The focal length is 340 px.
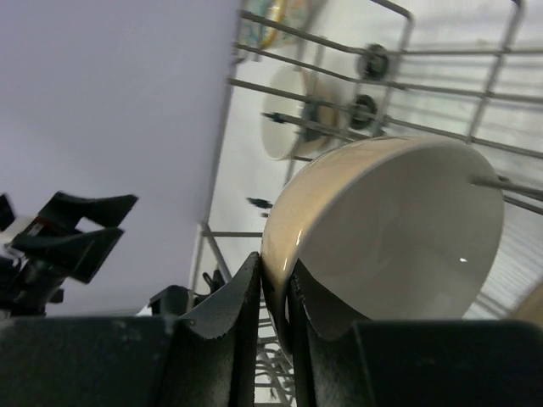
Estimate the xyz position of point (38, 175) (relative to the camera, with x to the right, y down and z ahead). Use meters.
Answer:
(-0.521, -0.071, 0.717)

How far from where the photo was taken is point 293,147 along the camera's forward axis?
38.2 centimetres

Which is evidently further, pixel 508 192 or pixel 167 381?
pixel 508 192

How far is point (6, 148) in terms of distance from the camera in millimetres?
673

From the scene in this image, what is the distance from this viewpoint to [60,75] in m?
0.653

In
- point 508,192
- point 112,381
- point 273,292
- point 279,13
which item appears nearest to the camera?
point 112,381

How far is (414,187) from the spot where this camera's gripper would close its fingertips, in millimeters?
76

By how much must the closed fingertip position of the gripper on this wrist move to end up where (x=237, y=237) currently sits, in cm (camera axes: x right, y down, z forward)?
(-8.4, 4.2, 54.4)

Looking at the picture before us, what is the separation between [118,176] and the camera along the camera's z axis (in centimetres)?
78.4

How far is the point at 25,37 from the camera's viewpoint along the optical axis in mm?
606

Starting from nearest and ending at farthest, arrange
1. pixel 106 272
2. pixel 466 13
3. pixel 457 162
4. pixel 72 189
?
pixel 457 162 → pixel 466 13 → pixel 72 189 → pixel 106 272

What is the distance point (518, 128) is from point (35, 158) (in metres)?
0.831

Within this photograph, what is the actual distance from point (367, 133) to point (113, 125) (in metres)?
0.605

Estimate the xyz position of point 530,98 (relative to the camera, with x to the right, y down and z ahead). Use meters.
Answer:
(0.162, -0.071, 0.211)

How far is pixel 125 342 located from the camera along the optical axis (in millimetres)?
32

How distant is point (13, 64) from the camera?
0.618 m

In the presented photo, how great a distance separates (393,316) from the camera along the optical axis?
0.588 feet

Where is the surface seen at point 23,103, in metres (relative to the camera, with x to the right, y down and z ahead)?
(-0.502, -0.209, 0.649)

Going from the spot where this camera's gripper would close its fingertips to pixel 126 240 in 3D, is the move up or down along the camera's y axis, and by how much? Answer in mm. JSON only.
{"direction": "down", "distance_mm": 64}

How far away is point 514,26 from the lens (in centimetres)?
22.2

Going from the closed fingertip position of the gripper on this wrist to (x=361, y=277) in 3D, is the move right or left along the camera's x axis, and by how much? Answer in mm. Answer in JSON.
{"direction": "right", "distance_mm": 48}

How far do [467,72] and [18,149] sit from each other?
0.806 meters

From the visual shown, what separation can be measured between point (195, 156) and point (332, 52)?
505 mm

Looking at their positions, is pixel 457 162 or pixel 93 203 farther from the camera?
pixel 93 203

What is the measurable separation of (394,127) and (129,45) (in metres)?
0.606

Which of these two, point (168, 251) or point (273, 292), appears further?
point (168, 251)

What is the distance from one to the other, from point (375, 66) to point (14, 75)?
68.1 centimetres
